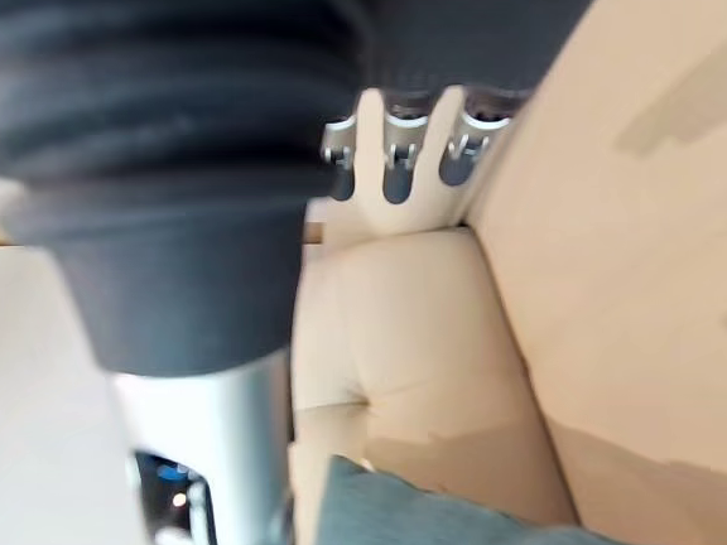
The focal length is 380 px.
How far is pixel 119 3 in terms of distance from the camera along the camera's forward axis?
0.131ft

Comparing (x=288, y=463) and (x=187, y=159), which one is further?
(x=288, y=463)

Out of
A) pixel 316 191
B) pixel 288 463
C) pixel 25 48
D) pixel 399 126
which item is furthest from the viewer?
pixel 399 126

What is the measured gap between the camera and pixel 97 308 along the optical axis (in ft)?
0.210

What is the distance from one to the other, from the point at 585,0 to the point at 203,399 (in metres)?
0.104

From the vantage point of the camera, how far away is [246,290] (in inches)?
2.62

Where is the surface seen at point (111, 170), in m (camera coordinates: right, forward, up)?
(-0.032, 0.047, 0.013)

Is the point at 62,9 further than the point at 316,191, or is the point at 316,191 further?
the point at 316,191

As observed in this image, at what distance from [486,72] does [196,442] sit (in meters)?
0.099

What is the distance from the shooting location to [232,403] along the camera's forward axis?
0.270 ft

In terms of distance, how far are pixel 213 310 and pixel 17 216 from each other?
31 millimetres

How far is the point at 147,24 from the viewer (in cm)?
4.1

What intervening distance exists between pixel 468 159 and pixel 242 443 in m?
0.177

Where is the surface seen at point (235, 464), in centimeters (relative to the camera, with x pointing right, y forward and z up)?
(-3.3, 9.3, -5.0)

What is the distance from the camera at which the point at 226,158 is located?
0.053 m

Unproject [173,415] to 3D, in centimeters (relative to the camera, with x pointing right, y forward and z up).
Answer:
(-4.4, 8.3, -3.3)

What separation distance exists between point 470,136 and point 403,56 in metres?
0.120

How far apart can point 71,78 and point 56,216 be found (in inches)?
0.76

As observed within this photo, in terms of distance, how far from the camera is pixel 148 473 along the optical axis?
0.307 feet

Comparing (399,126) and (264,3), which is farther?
(399,126)

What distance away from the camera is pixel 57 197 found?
0.160ft

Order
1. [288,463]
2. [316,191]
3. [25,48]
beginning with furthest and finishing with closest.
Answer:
[288,463] > [316,191] > [25,48]

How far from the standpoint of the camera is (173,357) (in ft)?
0.234
